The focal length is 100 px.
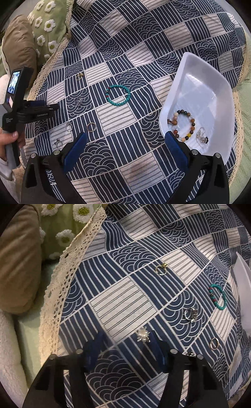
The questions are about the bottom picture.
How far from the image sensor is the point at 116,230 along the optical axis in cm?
15.8

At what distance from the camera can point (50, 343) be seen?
0.375 ft

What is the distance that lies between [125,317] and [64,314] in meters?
0.10

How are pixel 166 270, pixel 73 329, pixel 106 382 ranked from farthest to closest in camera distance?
pixel 166 270 > pixel 73 329 > pixel 106 382

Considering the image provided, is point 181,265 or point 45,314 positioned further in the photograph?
point 181,265

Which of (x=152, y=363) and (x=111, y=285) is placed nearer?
(x=152, y=363)

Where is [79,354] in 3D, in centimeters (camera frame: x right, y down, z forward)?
(-4.0, 4.0, 7.1)

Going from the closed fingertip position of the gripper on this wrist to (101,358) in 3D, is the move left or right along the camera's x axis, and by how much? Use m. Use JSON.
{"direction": "left", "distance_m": 0.031}

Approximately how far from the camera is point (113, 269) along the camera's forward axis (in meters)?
0.16

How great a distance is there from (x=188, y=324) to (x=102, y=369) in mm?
141

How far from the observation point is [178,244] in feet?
0.57

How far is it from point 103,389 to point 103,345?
2.79 inches

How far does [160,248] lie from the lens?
0.552 ft

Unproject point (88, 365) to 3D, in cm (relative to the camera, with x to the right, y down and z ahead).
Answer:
(-2.9, 4.5, 6.2)

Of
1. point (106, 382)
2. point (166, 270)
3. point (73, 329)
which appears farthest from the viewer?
point (166, 270)

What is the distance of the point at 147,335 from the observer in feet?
0.40

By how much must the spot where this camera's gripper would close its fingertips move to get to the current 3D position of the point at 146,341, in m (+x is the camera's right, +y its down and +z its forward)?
(0.028, 0.008, -0.010)

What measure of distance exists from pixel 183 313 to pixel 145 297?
2.60 inches

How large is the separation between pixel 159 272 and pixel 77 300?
0.469 feet

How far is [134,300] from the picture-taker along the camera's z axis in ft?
0.45

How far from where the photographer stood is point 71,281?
0.14m

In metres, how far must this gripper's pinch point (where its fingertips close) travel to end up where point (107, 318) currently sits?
0.03

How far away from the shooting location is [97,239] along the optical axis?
135 mm

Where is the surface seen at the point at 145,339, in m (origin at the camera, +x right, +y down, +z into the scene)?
(0.028, 0.041, 0.121)

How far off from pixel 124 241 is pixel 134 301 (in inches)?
5.85

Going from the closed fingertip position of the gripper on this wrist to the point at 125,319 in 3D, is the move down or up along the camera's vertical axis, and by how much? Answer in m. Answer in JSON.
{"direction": "up", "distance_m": 0.019}

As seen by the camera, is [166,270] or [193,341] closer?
[193,341]
